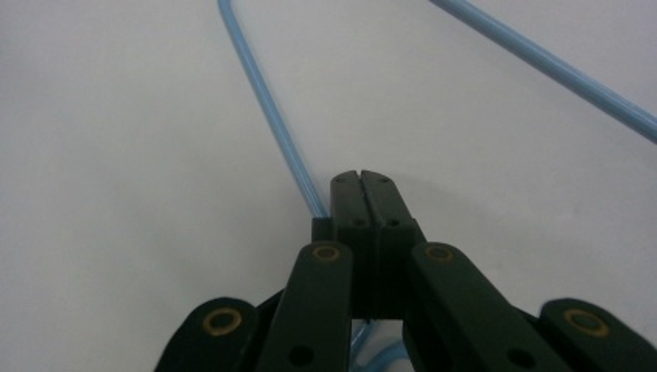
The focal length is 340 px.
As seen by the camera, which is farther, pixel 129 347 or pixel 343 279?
pixel 129 347

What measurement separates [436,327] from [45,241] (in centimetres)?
14.4

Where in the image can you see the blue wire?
(270,113)

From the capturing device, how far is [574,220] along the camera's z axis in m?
0.102

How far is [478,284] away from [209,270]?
8.9cm

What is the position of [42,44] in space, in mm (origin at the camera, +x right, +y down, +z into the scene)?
(-120, -59, 140)

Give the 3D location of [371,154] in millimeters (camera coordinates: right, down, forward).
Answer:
(15, -11, 115)

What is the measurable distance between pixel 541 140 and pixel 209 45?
0.401 feet

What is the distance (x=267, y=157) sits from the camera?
0.119 meters

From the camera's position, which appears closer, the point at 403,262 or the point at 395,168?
the point at 403,262

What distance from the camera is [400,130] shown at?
0.373ft

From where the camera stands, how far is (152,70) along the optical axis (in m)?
0.131

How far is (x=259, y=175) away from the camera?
0.119 metres

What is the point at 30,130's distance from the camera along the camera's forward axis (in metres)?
0.135

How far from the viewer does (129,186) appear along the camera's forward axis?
0.125 meters

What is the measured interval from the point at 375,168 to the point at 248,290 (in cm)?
5.9

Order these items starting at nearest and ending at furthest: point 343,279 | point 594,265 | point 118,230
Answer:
point 343,279
point 594,265
point 118,230

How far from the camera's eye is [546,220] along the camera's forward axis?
0.337ft
